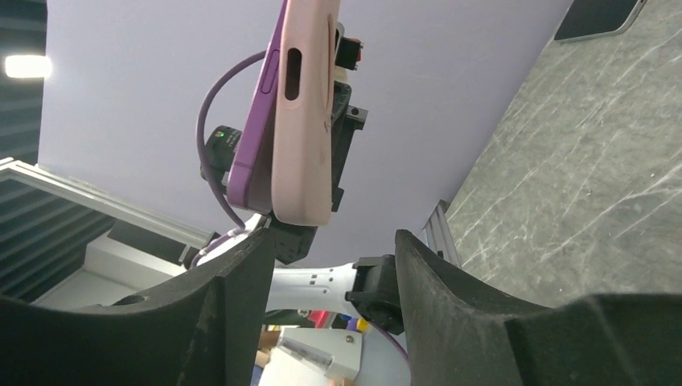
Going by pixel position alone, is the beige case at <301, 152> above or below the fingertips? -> above
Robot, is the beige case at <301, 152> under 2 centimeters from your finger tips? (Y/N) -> N
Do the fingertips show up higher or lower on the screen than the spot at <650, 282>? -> higher
